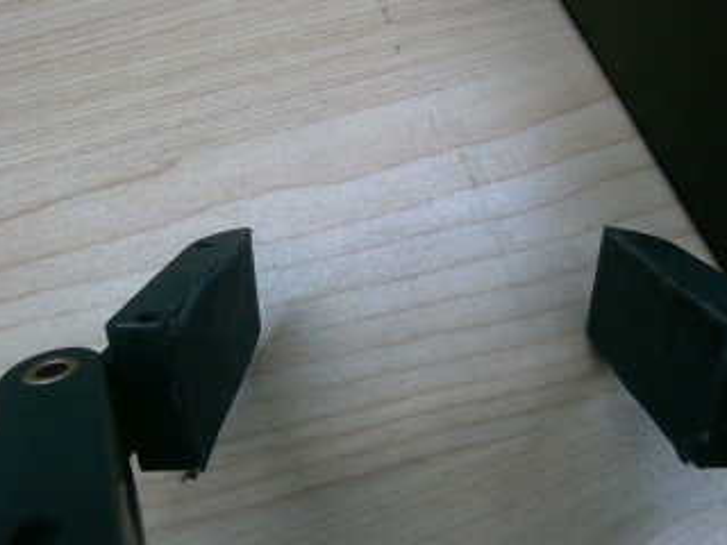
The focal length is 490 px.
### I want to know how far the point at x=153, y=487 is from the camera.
Estimated at 9.8 cm.

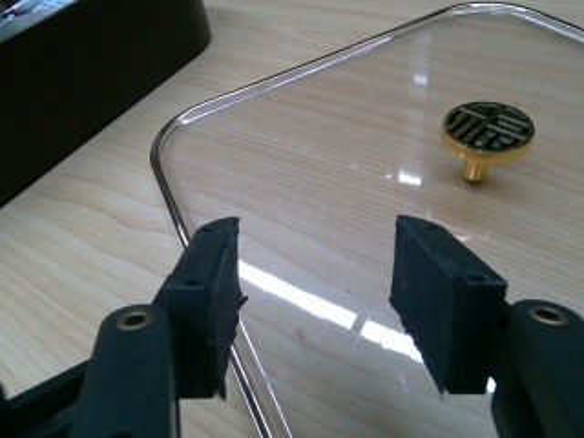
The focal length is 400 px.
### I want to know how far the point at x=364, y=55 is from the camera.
Estimated at 25.1 cm.

